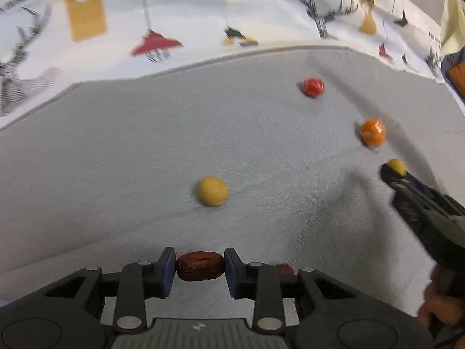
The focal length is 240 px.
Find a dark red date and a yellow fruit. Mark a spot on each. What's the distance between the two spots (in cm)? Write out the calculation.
Dark red date: at (200, 266), depth ≈ 13.0 cm
Yellow fruit: at (398, 165), depth ≈ 19.4 cm
Gap in the image plane ≈ 22.7 cm
Depth gap = 19.4 - 13.0 = 6.4 cm
Total distance = √(gap in the image plane² + depth gap²) = √(22.7² + 6.4²) = 23.6 cm
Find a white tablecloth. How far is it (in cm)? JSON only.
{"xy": [176, 19], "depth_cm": 31.9}
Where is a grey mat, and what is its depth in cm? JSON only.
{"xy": [111, 173], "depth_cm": 22.7}
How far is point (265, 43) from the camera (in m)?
0.333
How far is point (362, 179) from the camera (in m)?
0.243
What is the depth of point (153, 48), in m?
0.315
